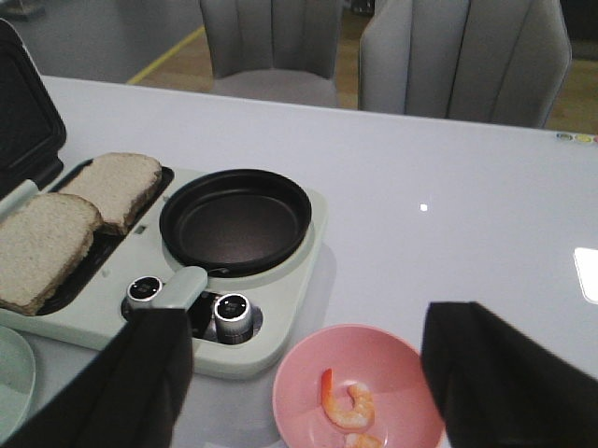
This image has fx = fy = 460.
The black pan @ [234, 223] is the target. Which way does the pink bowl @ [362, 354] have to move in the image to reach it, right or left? Left
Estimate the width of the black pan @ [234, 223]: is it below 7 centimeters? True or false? False
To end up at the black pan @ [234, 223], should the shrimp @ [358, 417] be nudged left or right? Left
